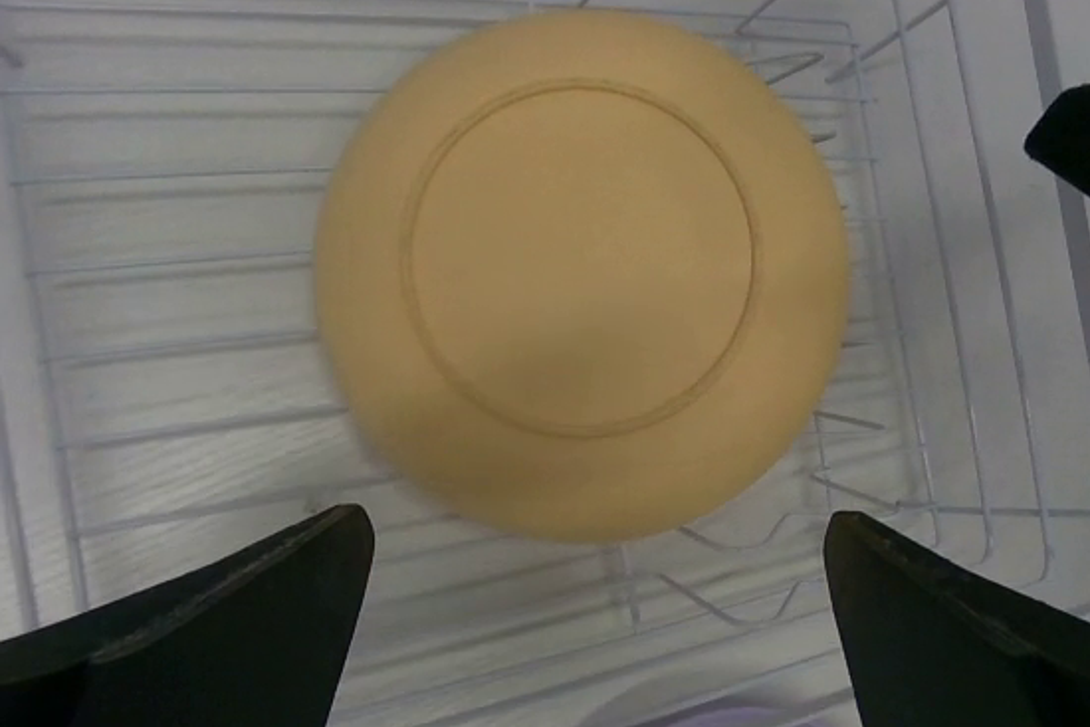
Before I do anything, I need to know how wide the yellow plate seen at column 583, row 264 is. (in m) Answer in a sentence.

In reality, the yellow plate seen at column 583, row 264 is 0.180 m wide.

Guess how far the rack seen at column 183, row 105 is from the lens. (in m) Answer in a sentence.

Relative to the camera, the rack seen at column 183, row 105 sits at a depth of 0.290 m.

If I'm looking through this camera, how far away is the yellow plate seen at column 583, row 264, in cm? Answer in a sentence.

Looking through the camera, the yellow plate seen at column 583, row 264 is about 25.3 cm away.

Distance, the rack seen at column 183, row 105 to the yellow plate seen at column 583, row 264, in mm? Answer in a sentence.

The yellow plate seen at column 583, row 264 lies at a distance from the rack seen at column 183, row 105 of about 173 mm.

